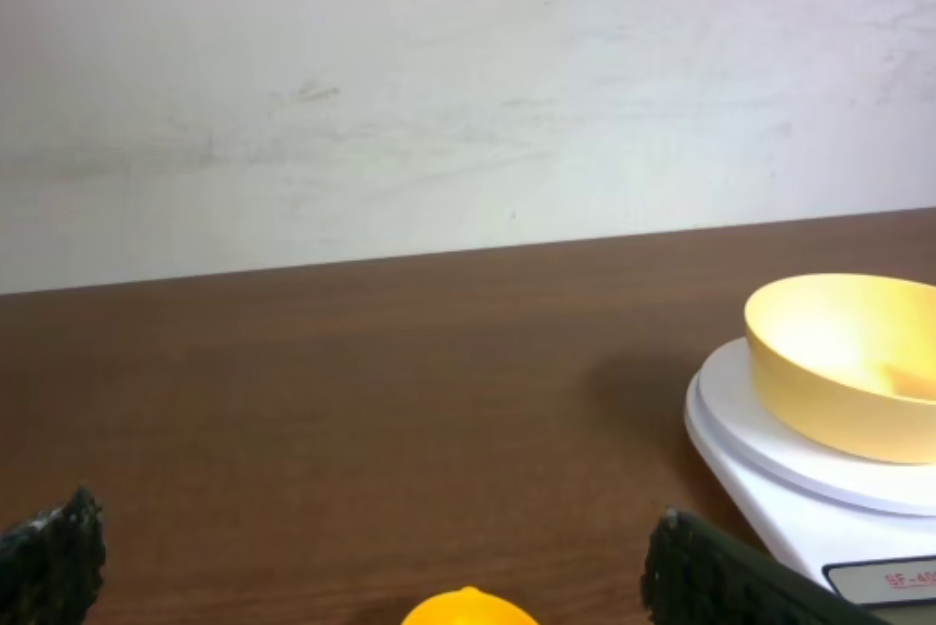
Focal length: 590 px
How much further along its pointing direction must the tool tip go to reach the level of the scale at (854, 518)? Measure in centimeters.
Approximately 13.0 cm.
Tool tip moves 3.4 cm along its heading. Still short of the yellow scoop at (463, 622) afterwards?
Yes.
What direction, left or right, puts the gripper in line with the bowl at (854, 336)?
Right.
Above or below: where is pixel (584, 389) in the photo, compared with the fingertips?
Above.
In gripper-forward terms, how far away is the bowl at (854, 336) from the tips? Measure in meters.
Approximately 0.227 m.
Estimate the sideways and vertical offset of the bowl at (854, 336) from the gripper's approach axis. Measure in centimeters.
26.8 cm to the right; 7.8 cm down.
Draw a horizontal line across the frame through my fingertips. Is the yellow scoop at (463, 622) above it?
No.
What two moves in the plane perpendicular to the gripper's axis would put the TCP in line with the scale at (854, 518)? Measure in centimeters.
21.3 cm to the right; 12.1 cm down.
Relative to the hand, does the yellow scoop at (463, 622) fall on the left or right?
Right.
